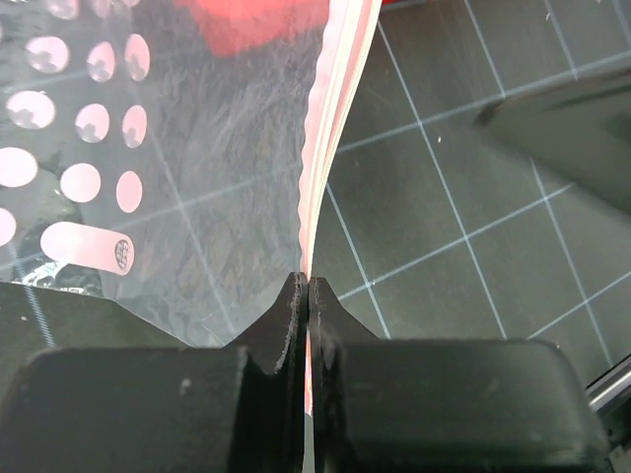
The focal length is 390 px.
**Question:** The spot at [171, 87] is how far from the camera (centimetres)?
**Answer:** 27.0

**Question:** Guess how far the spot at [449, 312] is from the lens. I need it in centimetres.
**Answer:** 32.6

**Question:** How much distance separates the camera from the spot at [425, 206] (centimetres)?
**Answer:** 33.1

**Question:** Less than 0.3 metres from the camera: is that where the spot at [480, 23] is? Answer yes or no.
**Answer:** no

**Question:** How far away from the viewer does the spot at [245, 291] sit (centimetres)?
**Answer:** 26.7

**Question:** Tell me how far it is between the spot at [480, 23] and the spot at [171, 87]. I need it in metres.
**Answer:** 0.299

